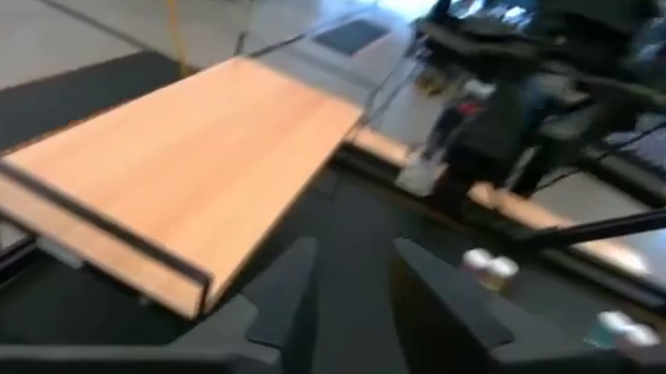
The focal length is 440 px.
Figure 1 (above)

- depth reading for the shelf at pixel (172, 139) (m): 0.40
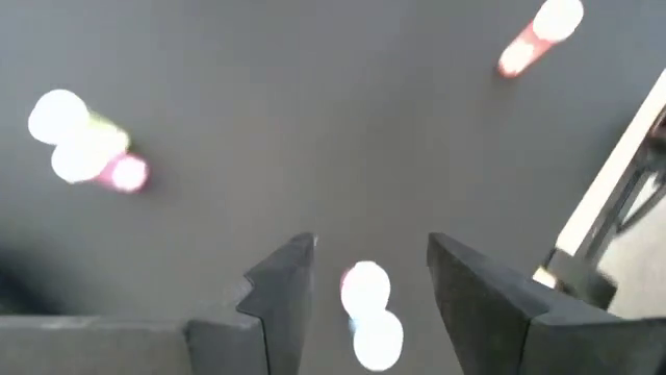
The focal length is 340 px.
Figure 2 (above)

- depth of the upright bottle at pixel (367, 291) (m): 0.19
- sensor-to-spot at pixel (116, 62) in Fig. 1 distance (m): 2.62
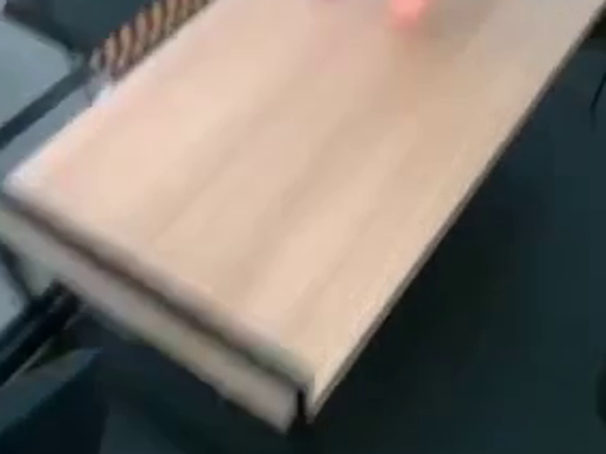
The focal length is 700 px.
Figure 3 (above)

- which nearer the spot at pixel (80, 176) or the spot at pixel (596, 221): spot at pixel (80, 176)
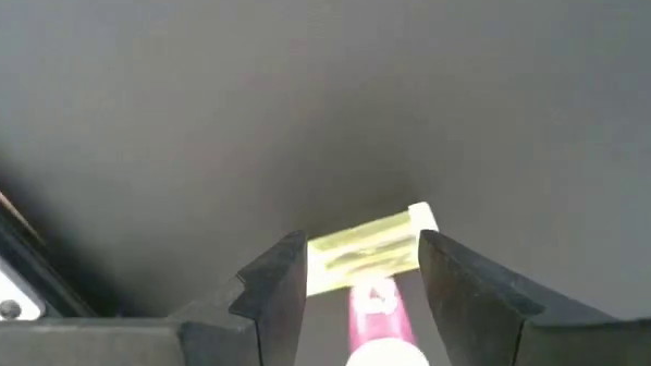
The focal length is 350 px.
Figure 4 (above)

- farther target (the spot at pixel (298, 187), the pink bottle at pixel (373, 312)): spot at pixel (298, 187)
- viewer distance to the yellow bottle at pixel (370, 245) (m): 0.14
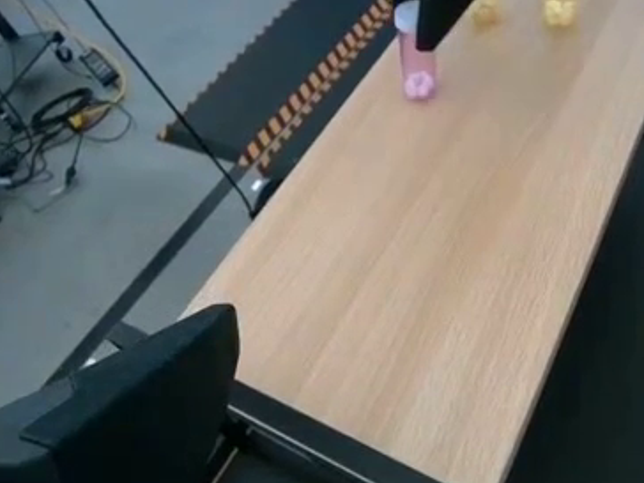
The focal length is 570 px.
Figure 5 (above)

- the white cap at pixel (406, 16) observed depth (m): 0.34
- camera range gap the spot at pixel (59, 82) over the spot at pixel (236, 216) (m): 0.92
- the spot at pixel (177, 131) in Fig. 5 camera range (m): 2.30
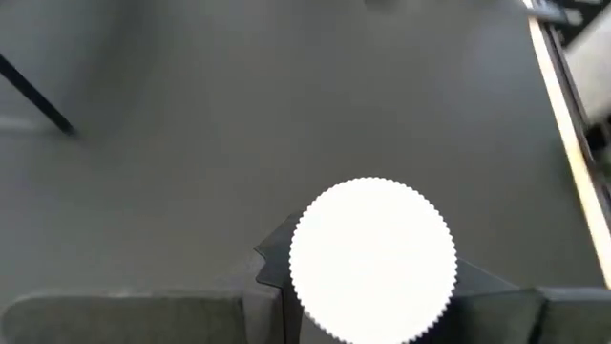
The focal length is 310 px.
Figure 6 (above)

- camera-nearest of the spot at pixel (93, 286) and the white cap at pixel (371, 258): white cap at pixel (371, 258)
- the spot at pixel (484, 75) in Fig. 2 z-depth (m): 0.29
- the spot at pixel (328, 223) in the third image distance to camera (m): 0.32
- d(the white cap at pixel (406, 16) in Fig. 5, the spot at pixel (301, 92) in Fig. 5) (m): 1.84
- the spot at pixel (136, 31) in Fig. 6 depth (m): 0.37
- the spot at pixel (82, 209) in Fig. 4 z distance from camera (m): 0.17
